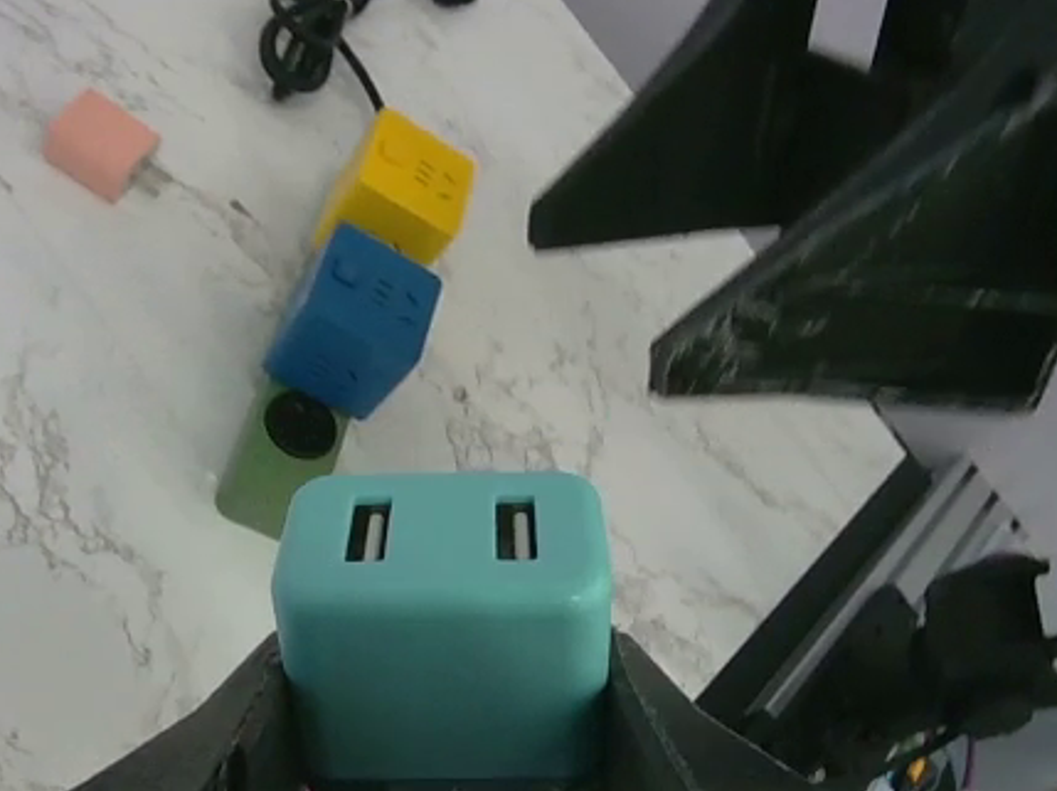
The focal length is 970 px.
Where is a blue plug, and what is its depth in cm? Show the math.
Pixel: (358, 321)
Endpoints: (317, 398), (398, 251)
Size in the image = √((398 − 317)² + (398 − 251)²) = 168 px
Real size ≈ 8.1 cm
Distance = focal length × real size ÷ size in the image = 970 × 8.1 ÷ 168 = 46.8 cm
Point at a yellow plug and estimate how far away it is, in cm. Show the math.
Pixel: (407, 181)
Endpoints: (345, 173), (452, 238)
Size in the image = √((452 − 345)² + (238 − 173)²) = 125 px
Real size ≈ 6.2 cm
Distance = focal length × real size ÷ size in the image = 970 × 6.2 ÷ 125 = 48.1 cm
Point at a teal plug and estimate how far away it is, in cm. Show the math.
Pixel: (439, 600)
Endpoints: (282, 648), (607, 648)
Size in the image = 607 − 282 = 325 px
Real size ≈ 3.9 cm
Distance = focal length × real size ÷ size in the image = 970 × 3.9 ÷ 325 = 11.6 cm
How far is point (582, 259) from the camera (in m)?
0.68
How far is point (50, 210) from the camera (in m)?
0.48
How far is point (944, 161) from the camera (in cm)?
17.5
